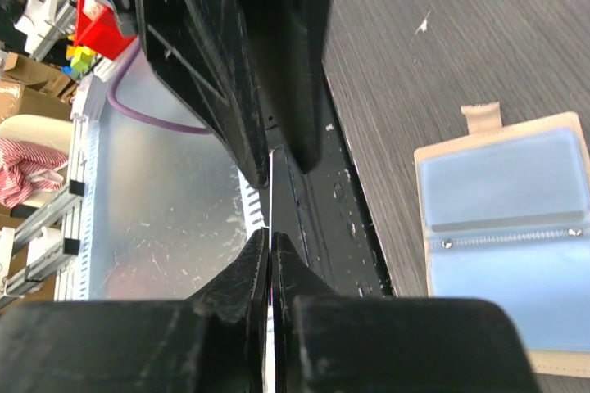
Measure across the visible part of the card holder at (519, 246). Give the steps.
Actual span ≈ 15.7 cm
Edge pixels: (491, 130), (545, 371)
Span in pixels = √((545 - 491)² + (371 - 130)²) = 247 px
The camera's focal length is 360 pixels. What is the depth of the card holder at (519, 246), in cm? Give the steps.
Distance = focal length × actual span / span in pixels = 360 × 15.7 / 247 = 22.9 cm
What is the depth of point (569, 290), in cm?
20.5
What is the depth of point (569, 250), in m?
0.209
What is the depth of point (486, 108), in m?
0.235
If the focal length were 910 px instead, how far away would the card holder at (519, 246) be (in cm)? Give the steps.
Distance = focal length × actual span / span in pixels = 910 × 15.7 / 247 = 57.8 cm
